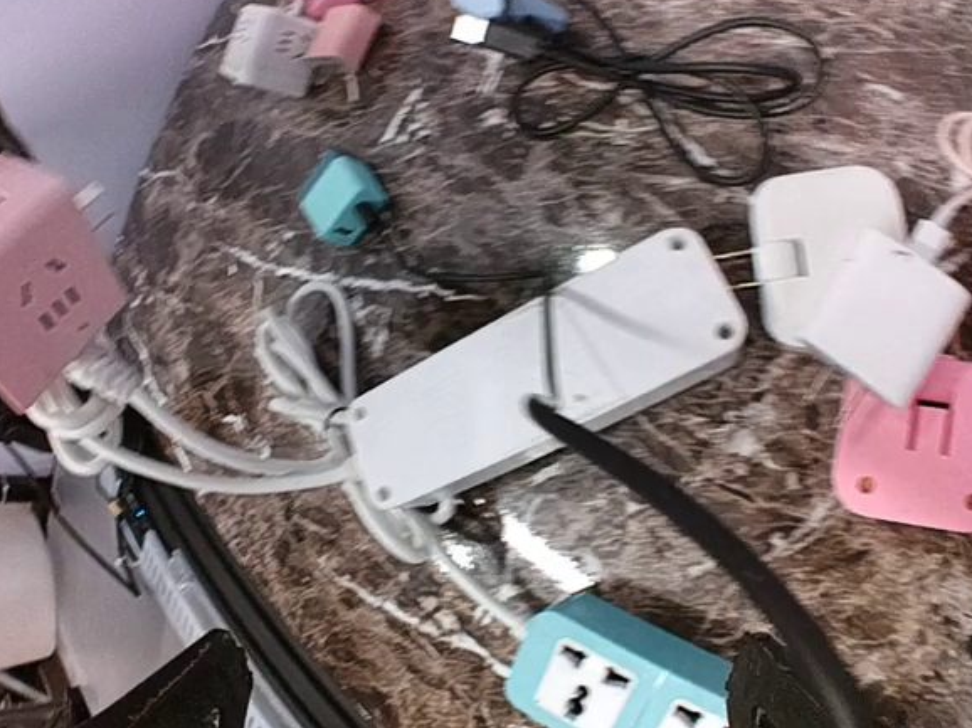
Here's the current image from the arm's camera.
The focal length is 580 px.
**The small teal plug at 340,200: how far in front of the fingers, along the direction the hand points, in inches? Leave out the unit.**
9.9

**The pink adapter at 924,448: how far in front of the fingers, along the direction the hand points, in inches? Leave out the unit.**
2.6

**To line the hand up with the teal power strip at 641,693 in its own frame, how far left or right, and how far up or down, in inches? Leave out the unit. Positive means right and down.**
[2.1, 3.7]

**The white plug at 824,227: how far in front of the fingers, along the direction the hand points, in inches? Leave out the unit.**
4.7

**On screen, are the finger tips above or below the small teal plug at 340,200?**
below

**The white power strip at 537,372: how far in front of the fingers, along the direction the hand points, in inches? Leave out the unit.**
5.0

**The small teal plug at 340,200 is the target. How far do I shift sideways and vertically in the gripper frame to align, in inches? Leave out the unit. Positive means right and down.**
[-3.3, -1.9]

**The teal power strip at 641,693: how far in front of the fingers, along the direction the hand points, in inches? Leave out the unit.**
2.1

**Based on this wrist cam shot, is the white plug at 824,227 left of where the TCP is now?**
no

